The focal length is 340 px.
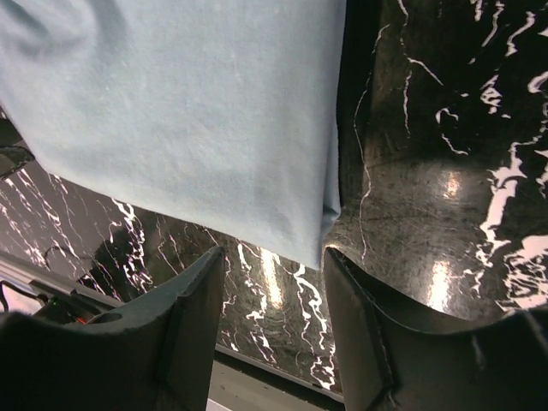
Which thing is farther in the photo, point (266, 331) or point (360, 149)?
point (266, 331)

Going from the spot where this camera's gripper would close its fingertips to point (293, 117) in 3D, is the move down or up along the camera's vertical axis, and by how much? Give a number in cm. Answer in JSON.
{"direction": "up", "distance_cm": 6.1}

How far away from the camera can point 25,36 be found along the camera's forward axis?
200mm

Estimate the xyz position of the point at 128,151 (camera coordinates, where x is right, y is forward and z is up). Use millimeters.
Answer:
(-95, 213, 37)

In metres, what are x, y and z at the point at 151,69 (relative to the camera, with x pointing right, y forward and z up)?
(-0.068, 0.179, 0.075)

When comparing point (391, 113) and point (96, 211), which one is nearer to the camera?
point (391, 113)

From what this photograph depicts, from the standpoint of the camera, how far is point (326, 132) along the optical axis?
0.490 feet

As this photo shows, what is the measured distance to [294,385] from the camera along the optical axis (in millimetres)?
357

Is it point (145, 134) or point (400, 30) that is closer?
point (400, 30)

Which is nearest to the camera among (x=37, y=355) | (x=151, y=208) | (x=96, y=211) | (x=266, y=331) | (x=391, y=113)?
(x=37, y=355)

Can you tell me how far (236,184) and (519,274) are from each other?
151 millimetres

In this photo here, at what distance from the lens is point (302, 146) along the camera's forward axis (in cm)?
15.7

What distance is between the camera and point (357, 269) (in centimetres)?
11.3

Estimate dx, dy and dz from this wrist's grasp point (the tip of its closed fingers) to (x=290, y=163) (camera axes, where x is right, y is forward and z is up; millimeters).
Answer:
(8, 15, 42)

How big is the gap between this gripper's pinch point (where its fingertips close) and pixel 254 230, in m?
0.047

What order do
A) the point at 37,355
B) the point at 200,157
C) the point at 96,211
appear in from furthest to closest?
the point at 96,211 > the point at 200,157 > the point at 37,355

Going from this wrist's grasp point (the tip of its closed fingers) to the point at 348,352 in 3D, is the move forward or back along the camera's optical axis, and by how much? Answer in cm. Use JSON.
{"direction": "back", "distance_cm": 4.8}

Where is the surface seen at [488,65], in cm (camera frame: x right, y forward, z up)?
(7.9, 12.4, 5.4)

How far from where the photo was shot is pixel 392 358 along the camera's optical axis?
0.063 m

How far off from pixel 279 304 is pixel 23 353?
250mm

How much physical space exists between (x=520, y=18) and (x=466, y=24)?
0.016 m

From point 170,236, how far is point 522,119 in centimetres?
26.2

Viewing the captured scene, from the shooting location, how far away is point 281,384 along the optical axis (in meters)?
0.364

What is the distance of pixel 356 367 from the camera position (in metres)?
0.091

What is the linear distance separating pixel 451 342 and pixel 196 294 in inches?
2.76

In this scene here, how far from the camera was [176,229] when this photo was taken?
11.28 inches

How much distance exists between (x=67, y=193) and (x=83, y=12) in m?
0.224
